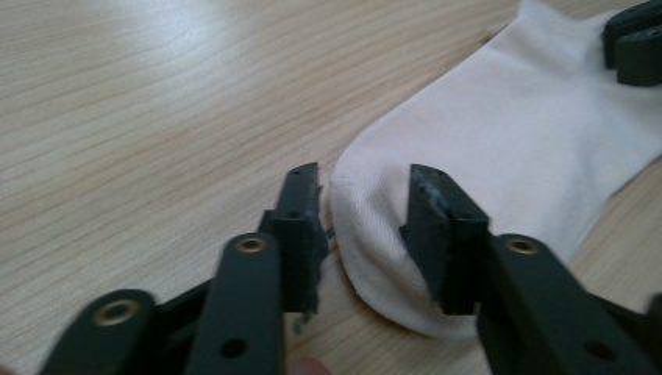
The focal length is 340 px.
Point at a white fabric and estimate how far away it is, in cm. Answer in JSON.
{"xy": [526, 124], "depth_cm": 13.6}
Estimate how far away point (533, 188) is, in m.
0.115
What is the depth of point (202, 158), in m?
0.121
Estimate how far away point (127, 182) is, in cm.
11.4
